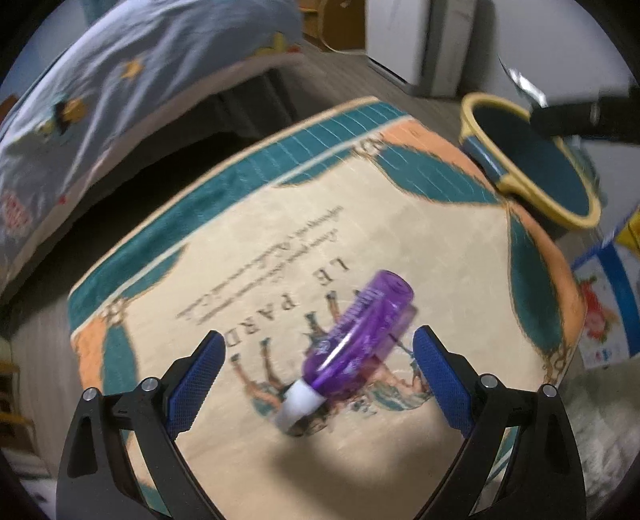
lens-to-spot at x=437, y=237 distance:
19 centimeters
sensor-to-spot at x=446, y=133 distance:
60 centimeters
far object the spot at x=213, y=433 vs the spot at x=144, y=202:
the spot at x=144, y=202
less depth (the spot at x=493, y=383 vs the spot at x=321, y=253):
the spot at x=493, y=383
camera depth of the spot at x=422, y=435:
13 centimeters
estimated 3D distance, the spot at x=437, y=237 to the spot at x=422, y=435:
16 centimeters
